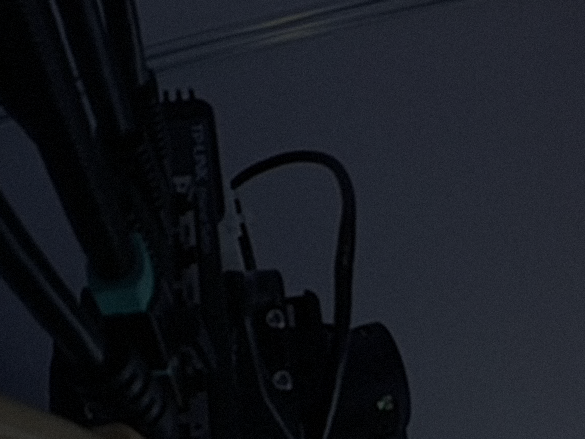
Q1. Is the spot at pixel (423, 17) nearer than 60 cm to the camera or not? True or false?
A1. false

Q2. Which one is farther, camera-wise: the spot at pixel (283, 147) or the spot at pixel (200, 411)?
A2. I'd go with the spot at pixel (283, 147).

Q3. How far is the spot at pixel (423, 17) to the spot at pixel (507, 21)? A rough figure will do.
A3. ~13 cm

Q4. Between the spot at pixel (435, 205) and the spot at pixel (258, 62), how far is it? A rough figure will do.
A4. Around 29 cm, point to point.

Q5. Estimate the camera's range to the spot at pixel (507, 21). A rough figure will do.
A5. Maybe 95 cm.

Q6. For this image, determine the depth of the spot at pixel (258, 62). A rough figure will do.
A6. 89 cm or so.

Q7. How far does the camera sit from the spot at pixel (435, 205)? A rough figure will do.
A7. About 84 cm from the camera.

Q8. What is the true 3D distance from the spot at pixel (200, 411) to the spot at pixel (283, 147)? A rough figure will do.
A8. Close to 74 cm.

